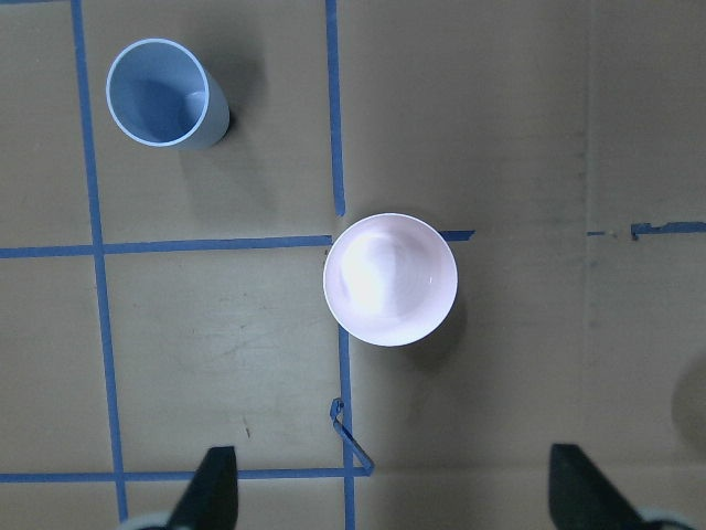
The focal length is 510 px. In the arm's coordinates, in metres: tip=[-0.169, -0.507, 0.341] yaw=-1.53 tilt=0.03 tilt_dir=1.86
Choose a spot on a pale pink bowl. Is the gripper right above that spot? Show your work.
Pale pink bowl: pixel (389, 281)
Going straight down, the gripper lands at: (379, 286)
Error right in the picture ≈ 0.010 m
Error up in the picture ≈ 0.006 m
Picture right, in the arm's axes = (cos(yaw), sin(yaw)) = (cos(-1.53), sin(-1.53)) = (0.041, -0.999)
Picture up, in the arm's axes = (-sin(yaw), cos(yaw)) = (0.999, 0.041)
Move = error right · picture right + error up · picture up = 0.010 · (0.041, -0.999) + 0.006 · (0.999, 0.041) = (0.006, -0.010) m
Goal = tip + move = (-0.169, -0.507) + (0.006, -0.010) = (-0.163, -0.517) m
Distance to move = √(0.006² + (-0.010)²) = 0.012 m
Lined up (within 0.02 m)? 0.012 < 0.02, so yes
